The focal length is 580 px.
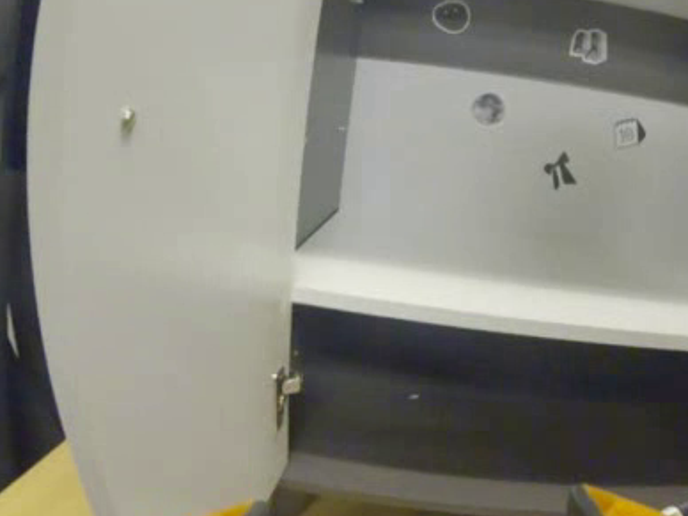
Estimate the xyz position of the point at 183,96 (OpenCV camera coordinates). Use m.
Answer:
(-0.071, -0.078, 0.229)

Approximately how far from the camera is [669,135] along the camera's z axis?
23.92 inches

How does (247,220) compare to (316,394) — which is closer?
(247,220)

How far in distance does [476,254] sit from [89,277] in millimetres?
588

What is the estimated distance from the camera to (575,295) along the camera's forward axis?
1.655 ft

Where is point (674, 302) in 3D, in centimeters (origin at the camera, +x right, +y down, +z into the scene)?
(32.3, 5.4, 48.9)

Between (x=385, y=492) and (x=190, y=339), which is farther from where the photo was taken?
(x=385, y=492)

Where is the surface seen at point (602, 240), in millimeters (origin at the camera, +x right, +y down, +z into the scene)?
(331, -23, 675)

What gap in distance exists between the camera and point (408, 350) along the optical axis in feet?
2.41

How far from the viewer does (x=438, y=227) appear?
2.340 ft

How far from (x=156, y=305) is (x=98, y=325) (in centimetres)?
4.5

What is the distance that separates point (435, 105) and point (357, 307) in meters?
0.34

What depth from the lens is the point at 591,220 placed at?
2.197 ft

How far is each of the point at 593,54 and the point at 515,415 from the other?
0.50m

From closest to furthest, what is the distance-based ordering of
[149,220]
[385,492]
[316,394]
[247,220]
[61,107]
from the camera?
1. [61,107]
2. [149,220]
3. [247,220]
4. [385,492]
5. [316,394]

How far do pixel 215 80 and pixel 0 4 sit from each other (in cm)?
70.0

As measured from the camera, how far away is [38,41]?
146mm

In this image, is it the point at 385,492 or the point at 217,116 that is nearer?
the point at 217,116

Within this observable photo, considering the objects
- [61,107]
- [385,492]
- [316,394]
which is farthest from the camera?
[316,394]

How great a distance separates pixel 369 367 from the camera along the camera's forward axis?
2.293ft

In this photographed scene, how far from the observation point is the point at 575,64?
0.60 metres

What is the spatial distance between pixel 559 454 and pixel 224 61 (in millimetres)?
518

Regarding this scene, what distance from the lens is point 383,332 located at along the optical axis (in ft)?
2.41
